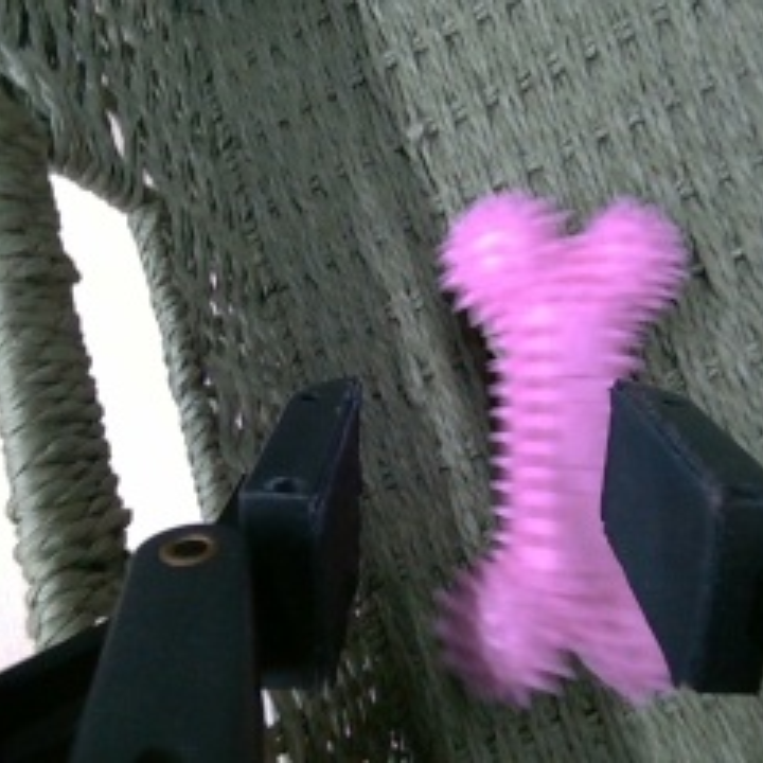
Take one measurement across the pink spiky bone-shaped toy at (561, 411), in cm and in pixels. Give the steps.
True span ≈ 11.8 cm
Endpoints: (557, 685), (564, 237)
Span in the image = √((564 - 557)² + (685 - 237)²) = 448 px
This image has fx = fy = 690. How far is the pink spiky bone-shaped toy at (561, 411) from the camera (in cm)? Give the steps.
Distance = focal length · true span / span in the image = 690 · 11.8 / 448 = 18.2 cm
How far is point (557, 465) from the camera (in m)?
0.17
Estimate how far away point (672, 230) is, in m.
0.19
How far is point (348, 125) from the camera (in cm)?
22.2
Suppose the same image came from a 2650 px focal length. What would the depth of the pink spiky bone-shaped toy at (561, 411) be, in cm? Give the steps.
Distance = focal length · true span / span in the image = 2650 · 11.8 / 448 = 69.8 cm
